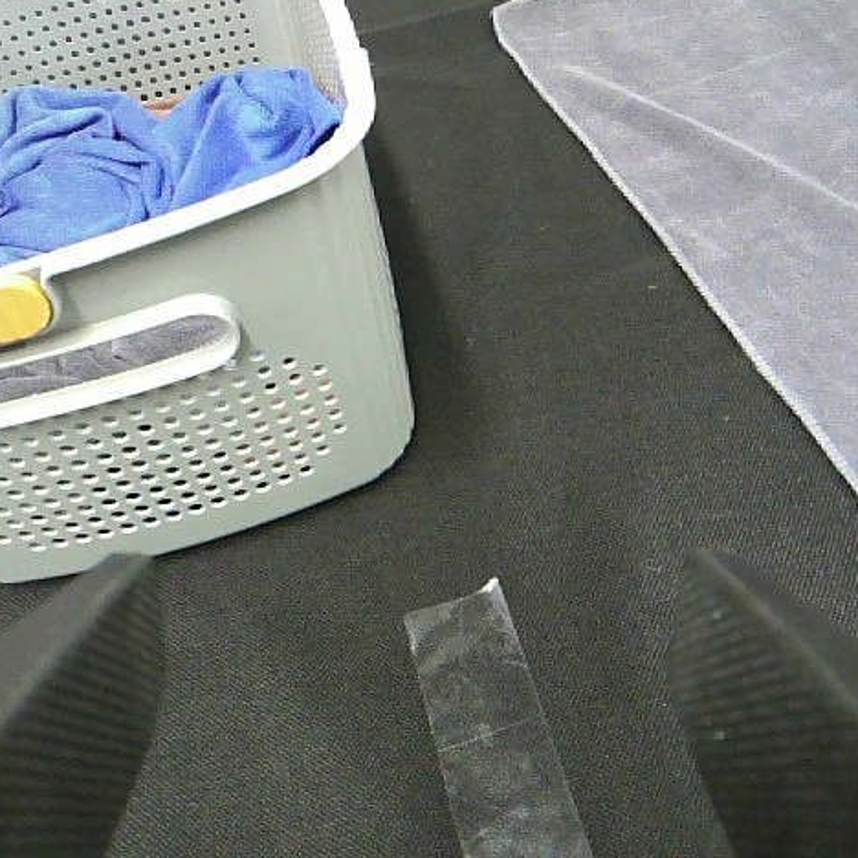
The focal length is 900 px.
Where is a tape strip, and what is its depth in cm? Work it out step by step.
Position in the image: (506, 785)
Edges: (439, 753), (543, 718)
Size in the image = √((543 - 439)² + (753 - 718)²) = 110 px
True size ≈ 4.3 cm
Distance = focal length · true size / size in the image = 900 · 4.3 / 110 = 35.2 cm
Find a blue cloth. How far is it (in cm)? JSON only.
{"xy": [55, 169], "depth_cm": 51.6}
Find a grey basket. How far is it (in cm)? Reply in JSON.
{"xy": [206, 444], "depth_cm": 37.5}
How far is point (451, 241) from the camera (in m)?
0.552
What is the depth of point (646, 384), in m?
0.458
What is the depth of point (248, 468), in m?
0.392
